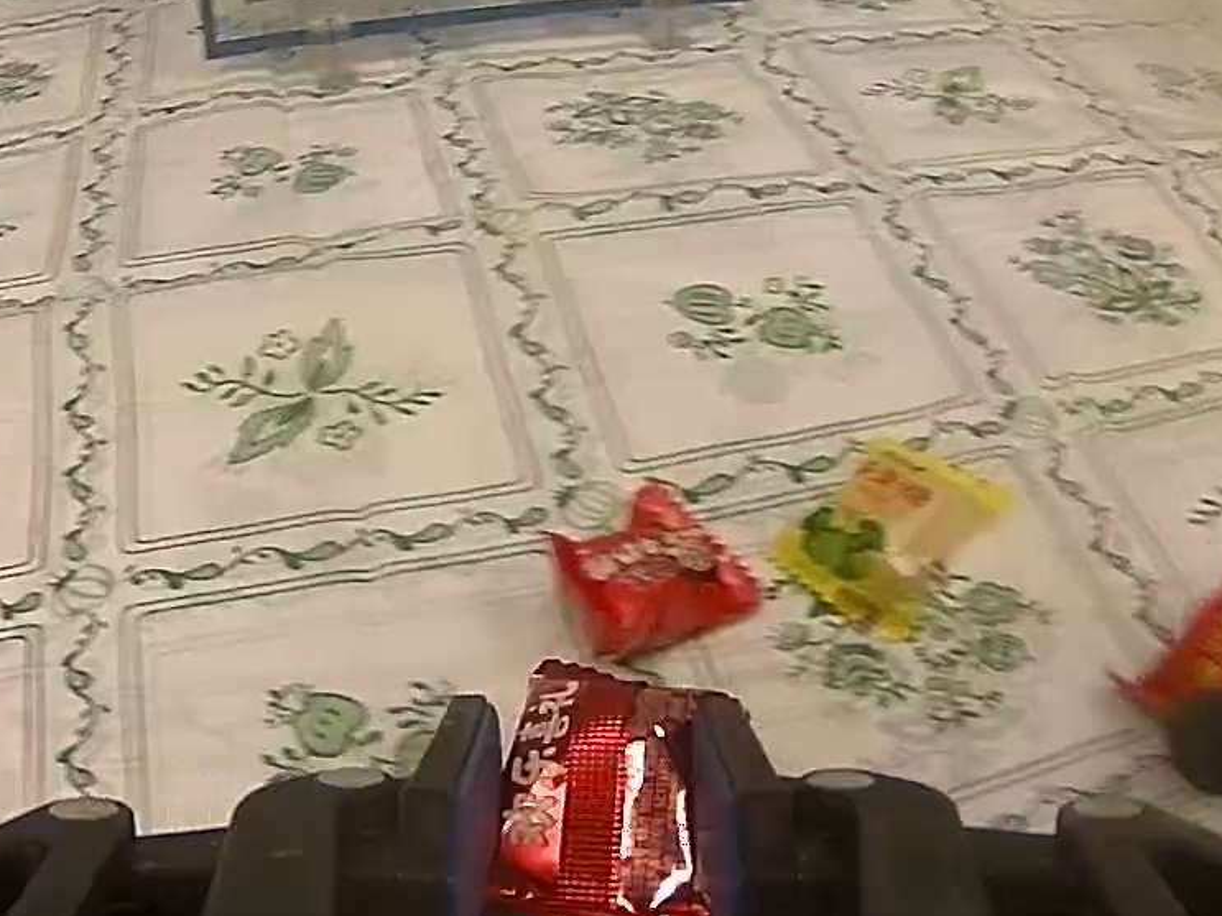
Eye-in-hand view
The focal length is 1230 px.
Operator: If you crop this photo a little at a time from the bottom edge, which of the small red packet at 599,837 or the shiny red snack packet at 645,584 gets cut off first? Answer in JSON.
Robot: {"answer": "the small red packet"}
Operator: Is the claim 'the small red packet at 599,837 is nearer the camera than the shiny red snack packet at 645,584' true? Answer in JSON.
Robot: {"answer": "yes"}
